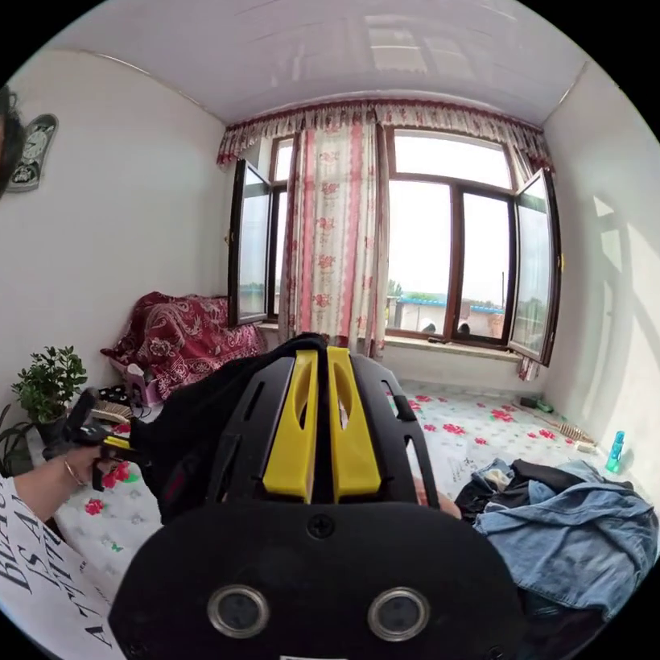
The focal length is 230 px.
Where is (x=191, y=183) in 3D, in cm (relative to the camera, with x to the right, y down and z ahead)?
(-143.7, -164.0, 189.1)

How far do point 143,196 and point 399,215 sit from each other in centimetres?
253.9

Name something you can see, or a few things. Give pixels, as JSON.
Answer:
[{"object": "potted plant", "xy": [46, 377]}]

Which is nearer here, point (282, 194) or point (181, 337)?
point (181, 337)

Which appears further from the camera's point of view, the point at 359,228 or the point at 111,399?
the point at 359,228

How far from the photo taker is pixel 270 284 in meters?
2.713

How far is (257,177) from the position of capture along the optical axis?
2.241 m

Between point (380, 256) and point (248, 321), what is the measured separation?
1518 mm

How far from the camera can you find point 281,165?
98.96 inches

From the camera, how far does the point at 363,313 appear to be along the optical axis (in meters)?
2.278

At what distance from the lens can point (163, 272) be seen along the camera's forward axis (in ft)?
5.793

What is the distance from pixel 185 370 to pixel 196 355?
0.560 feet

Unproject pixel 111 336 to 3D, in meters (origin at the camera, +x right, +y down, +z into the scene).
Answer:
(-1.714, -0.005, 1.263)

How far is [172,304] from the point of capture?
155.7cm

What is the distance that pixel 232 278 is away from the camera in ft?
6.500

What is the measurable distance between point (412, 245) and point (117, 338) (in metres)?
2.954

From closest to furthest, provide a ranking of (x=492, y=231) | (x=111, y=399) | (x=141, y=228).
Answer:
1. (x=111, y=399)
2. (x=141, y=228)
3. (x=492, y=231)

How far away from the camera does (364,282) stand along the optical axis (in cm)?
224.2
